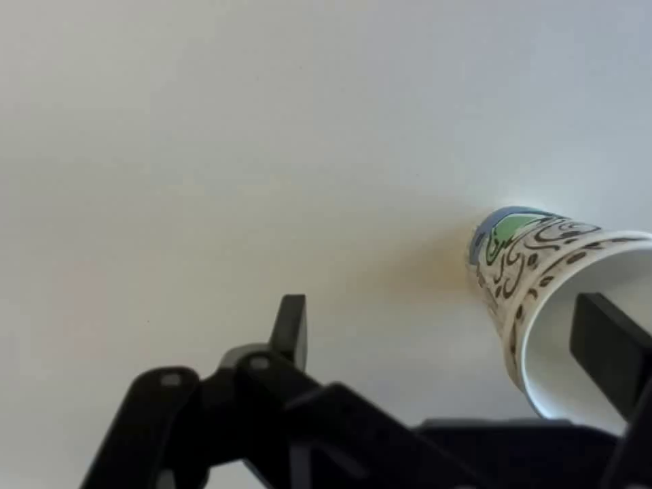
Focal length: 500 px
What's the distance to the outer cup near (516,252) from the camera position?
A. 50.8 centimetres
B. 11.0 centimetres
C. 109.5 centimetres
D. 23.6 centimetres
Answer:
D.
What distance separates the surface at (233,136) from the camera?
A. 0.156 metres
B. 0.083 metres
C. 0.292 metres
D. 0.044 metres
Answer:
C.
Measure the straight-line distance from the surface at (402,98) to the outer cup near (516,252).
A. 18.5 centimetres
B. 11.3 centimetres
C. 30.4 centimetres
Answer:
B.
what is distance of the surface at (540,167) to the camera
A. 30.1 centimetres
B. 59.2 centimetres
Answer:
A.
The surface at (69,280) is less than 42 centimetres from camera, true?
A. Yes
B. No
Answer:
A.
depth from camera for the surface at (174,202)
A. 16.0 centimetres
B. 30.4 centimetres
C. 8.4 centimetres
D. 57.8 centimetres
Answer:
B.
